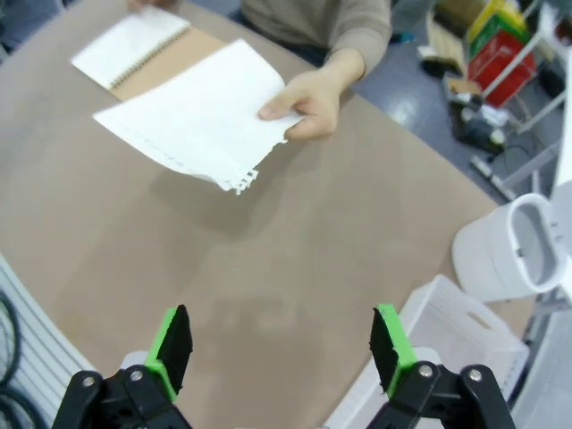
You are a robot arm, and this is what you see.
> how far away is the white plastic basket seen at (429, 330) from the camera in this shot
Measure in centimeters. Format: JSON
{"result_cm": 42.5}
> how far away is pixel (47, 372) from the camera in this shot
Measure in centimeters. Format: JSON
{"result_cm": 45.3}
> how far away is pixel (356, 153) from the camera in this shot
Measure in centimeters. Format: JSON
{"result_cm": 49.3}
